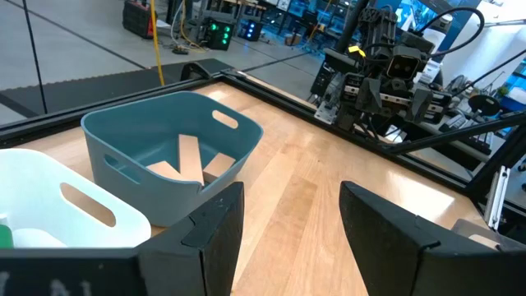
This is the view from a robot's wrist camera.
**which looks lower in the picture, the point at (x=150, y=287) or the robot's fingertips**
The point at (x=150, y=287).

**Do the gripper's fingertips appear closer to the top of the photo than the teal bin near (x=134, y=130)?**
No.

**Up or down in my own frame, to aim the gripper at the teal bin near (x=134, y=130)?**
Down.

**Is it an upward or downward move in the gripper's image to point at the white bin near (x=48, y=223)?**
Down.

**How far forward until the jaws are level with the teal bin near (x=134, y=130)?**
0.235 m.

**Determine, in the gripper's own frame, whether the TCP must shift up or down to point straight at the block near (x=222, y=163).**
Down.

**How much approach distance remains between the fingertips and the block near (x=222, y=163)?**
0.274 m.

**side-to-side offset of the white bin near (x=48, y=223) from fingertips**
0.200 m to the left.

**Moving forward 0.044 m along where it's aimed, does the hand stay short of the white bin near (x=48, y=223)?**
Yes.

